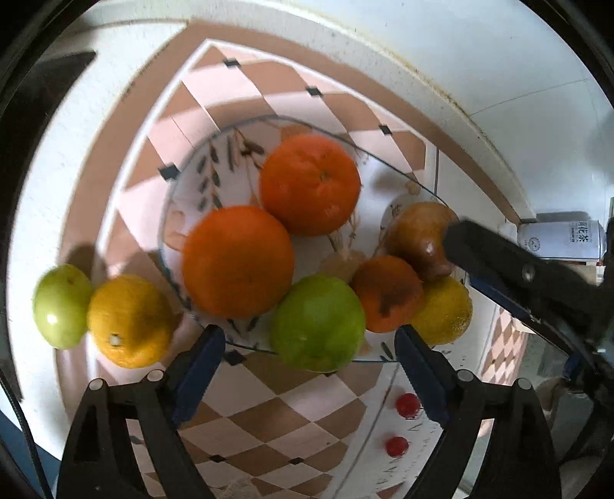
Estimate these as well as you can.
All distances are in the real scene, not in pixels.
line length the point at (157, 368) to the point at (271, 408): 98 millimeters
more distant: the point at (305, 114) or the point at (177, 400): the point at (305, 114)
the point at (236, 254) range from camera: 101 millimeters
the point at (305, 114) to the point at (320, 425) straight line: 280 millimeters
